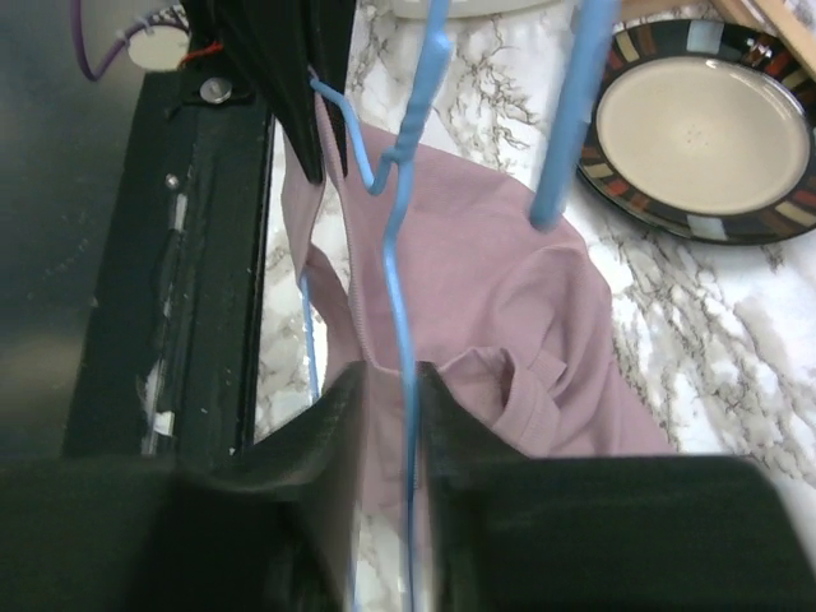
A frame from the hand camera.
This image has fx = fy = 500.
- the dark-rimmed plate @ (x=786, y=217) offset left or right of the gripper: 27.2 centimetres to the right
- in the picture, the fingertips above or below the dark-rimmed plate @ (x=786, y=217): below
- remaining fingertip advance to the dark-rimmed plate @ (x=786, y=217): 19.1 centimetres
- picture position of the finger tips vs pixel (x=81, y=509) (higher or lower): higher
